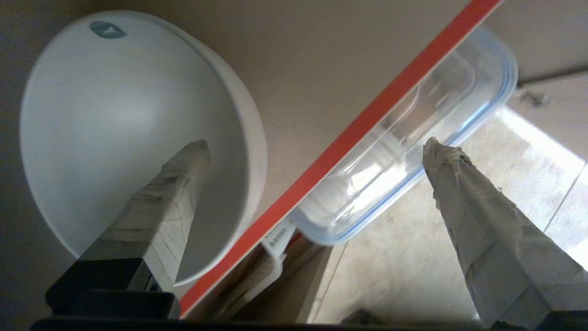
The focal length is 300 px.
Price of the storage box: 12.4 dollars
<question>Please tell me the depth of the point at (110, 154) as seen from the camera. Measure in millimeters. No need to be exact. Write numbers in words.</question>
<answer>one hundred sixty millimetres</answer>
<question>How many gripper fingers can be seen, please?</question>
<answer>There are two gripper fingers in view.</answer>
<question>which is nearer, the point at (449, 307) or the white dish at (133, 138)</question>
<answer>the white dish at (133, 138)</answer>
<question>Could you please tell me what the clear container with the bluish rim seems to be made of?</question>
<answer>It seems to be made of clear plastic or glass.</answer>
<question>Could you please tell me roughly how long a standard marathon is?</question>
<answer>A standard marathon is about 42.2 kilometres long.</answer>
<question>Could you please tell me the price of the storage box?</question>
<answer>12.4 dollars</answer>
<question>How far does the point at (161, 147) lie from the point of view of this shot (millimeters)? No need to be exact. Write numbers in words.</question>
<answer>one hundred sixty-six millimetres</answer>
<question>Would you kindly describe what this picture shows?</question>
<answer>A gripper with two tape-wrapped fingers is above a round white dish, next to a red edge with a clear container beyond it.</answer>
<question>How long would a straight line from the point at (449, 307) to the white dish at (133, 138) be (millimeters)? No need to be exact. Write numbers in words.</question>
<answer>seven hundred nineteen millimetres</answer>
